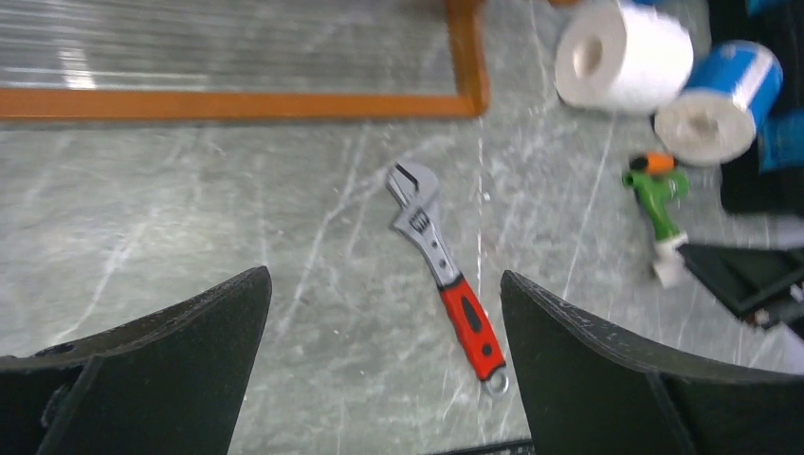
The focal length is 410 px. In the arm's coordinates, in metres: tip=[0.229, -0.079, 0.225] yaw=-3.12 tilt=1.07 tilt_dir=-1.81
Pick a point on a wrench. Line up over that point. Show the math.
Wrench: at (446, 261)
Where the gripper would land: (283, 279)
Gap right in the picture ≈ 0.151 m
Gap up in the picture ≈ 0.020 m
Picture right, in the arm's axes = (cos(yaw), sin(yaw)) = (cos(-3.12), sin(-3.12)) = (-1.000, -0.022)
Picture up, in the arm's axes = (-sin(yaw), cos(yaw)) = (0.022, -1.000)
Move = gap right × picture right + gap up × picture up = 0.151 × (-1.000, -0.022) + 0.020 × (0.022, -1.000) = (-0.151, -0.023) m
New position = tip + move = (0.229, -0.079) + (-0.151, -0.023) = (0.078, -0.102) m
Distance to move = √((-0.151)² + (-0.023)²) = 0.153 m
Lined up before the move (within 0.02 m)? 0.153 ≥ 0.02, so no
